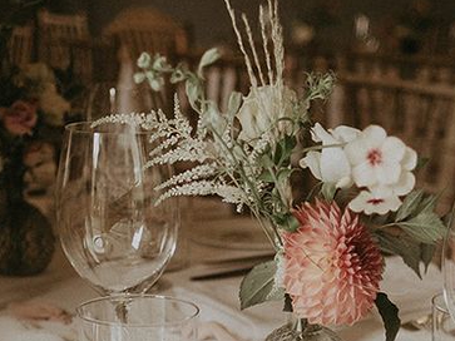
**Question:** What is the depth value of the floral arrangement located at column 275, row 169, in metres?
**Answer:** Approx. 0.963 m

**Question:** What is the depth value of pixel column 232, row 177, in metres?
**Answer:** Approx. 0.977 m

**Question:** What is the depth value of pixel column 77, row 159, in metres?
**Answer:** Approx. 1.057 m

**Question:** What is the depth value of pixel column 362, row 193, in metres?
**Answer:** Approx. 0.962 m

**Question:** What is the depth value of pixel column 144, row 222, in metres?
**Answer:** Approx. 1.066 m

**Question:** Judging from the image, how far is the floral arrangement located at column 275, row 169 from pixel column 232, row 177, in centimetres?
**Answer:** Approx. 2.9 cm

